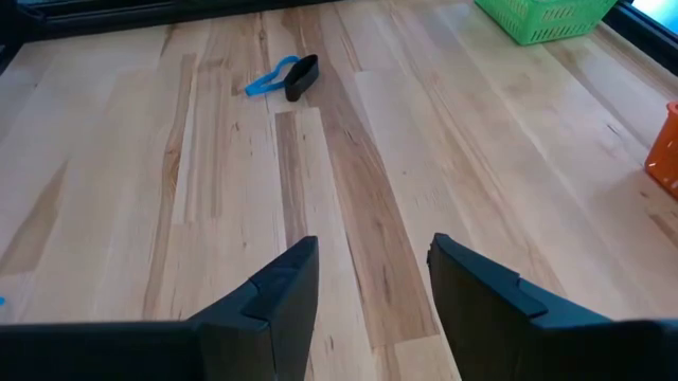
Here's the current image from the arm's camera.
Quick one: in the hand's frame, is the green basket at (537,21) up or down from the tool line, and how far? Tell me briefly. It's 0.097 m up.
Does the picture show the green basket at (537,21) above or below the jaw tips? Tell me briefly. In the picture, the green basket at (537,21) is above the jaw tips.
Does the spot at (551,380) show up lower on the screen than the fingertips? Yes.
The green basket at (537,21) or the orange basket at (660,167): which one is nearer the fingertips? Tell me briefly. The orange basket is the nearer one.
